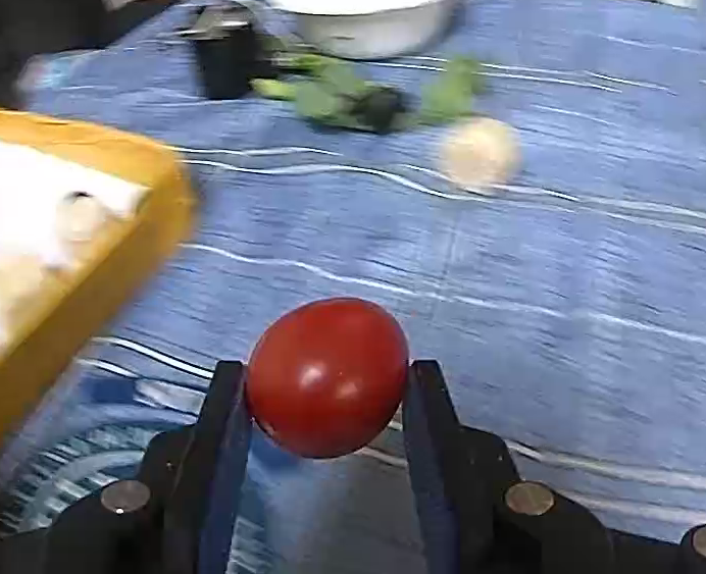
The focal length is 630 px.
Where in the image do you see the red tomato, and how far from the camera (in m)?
(328,374), 0.109 meters
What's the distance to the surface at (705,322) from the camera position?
0.252 meters.
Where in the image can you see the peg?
Not found.
